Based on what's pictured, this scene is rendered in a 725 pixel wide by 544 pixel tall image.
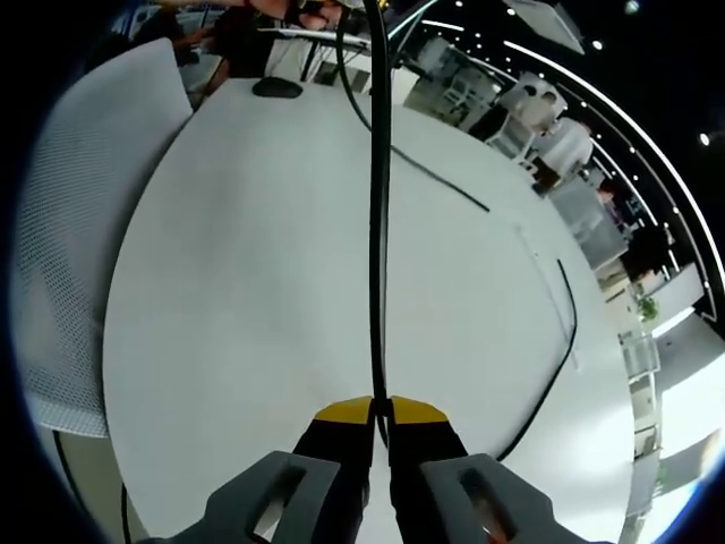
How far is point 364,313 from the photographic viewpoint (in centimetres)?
18.2

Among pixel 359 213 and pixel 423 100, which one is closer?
pixel 359 213

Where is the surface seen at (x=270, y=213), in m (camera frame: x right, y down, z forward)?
(-0.091, -0.061, 0.193)

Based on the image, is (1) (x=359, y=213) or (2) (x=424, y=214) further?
(2) (x=424, y=214)

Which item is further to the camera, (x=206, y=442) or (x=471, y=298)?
(x=471, y=298)

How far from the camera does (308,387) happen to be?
139 mm

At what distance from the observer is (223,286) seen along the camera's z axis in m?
0.15

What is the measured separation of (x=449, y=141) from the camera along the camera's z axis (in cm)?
51.1

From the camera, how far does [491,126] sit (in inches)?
88.42

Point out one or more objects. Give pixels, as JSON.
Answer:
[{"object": "cable", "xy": [380, 226]}]

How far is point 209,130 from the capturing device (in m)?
0.22

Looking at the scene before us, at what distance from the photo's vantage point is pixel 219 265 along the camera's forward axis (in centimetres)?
15.2

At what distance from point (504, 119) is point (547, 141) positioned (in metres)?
0.56

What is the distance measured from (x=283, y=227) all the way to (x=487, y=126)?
3286 millimetres

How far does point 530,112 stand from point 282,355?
3.23 metres

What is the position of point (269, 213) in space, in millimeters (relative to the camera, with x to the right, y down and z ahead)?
(-92, -61, 192)

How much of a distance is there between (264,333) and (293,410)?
5.4 cm

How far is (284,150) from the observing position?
0.805 feet
